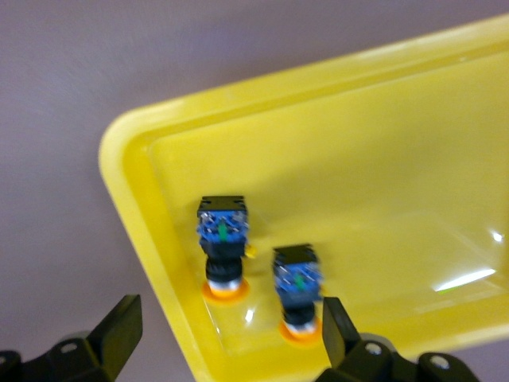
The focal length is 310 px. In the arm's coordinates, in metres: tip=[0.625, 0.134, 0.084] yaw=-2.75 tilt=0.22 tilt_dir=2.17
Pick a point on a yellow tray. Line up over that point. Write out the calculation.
Yellow tray: pixel (367, 155)
Where the gripper would land: (236, 248)
Gap right in the image ≈ 0.101 m
Gap up in the image ≈ 0.058 m
Image right, in the arm's axes = (cos(yaw), sin(yaw)) = (cos(-2.75), sin(-2.75)) = (-0.924, -0.382)
Image up, in the arm's axes = (-sin(yaw), cos(yaw)) = (0.382, -0.924)
Move = gap right × image right + gap up × image up = 0.101 × (-0.924, -0.382) + 0.058 × (0.382, -0.924) = (-0.071, -0.092) m
Target = tip + move = (0.625, 0.134) + (-0.071, -0.092) = (0.554, 0.042) m
Distance to move = √((-0.071)² + (-0.092)²) = 0.116 m
Lined up before moving (within 0.02 m)? 0.116 ≥ 0.02, so no
